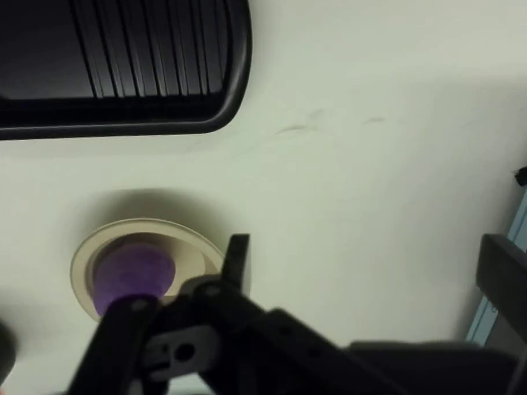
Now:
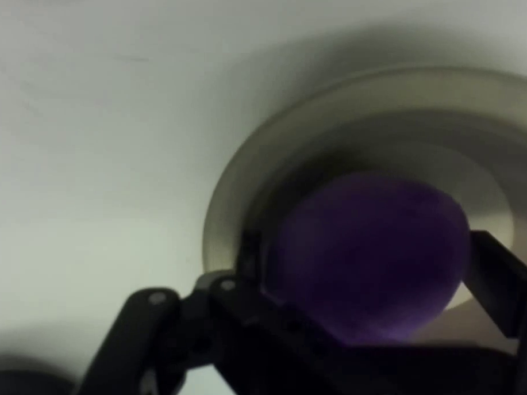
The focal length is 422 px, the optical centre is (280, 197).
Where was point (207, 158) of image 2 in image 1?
[75, 223]
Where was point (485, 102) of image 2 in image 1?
[167, 233]
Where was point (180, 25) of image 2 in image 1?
[66, 175]
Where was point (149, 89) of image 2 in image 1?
[50, 194]
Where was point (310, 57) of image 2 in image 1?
[121, 194]
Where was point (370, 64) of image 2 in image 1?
[146, 200]
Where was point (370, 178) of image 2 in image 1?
[137, 246]
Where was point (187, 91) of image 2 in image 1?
[68, 198]
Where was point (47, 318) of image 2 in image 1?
out of view
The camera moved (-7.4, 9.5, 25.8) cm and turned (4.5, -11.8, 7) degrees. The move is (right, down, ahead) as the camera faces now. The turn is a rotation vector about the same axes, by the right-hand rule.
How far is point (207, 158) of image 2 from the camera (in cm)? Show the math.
Same point in image 1: (75, 223)
Lens distortion: small
Without the rotation = (75, 223) rotated by (-4.5, 11.8, -7) degrees = (179, 272)
Shift in y = 272 − 158 = 114 px
Pixels from centre = 272 − 197 = 75 px
Depth = (focal length × move down − pixels from centre × move ahead) ÷ shift = (422 × 9.5 − 75 × 25.8) ÷ 114 = (4009 − 1935) ÷ 114 = 2074 ÷ 114 = 18.2 cm
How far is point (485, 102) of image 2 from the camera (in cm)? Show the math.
Same point in image 1: (167, 233)
Lens distortion: small
Without the rotation = (167, 233) rotated by (-4.5, 11.8, -7) degrees = (263, 273)
Shift in x = 263 − 485 = -222 px
Pixels from centre = 263 − 280 = -17 px
Depth = (focal length × move right − pixels from centre × move ahead) ÷ shift = (422 × (-7.4) − (-17) × 25.8) ÷ (-222) = (-3122.8 − (-438.6)) ÷ (-222) = -2684.2 ÷ (-222) = 12.1 cm
